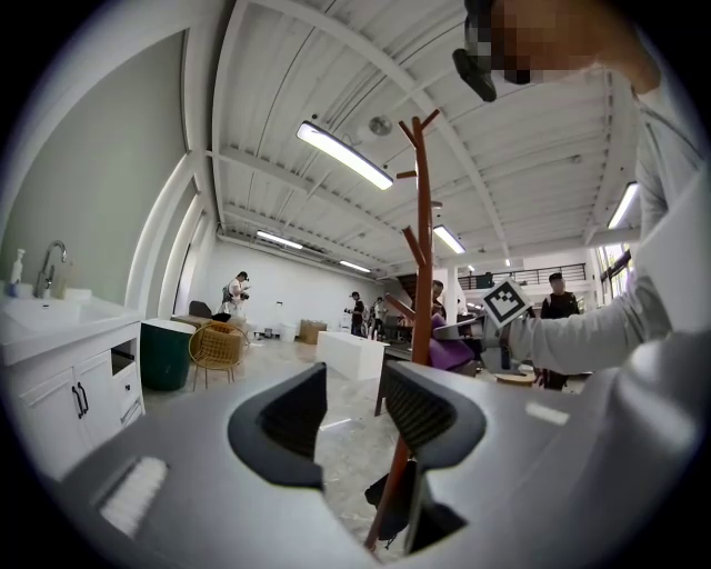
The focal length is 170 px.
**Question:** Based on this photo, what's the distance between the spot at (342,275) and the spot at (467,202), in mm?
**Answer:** Somewhere around 4059 mm.

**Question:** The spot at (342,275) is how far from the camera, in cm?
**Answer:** 544.8 cm.

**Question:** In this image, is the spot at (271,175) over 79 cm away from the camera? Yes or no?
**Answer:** yes

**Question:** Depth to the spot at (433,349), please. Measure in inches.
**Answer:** I'd say 12.5 in.

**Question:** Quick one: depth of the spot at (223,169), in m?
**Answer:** 1.879 m, roughly.

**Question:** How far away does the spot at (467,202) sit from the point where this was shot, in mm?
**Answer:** 2194 mm from the camera.

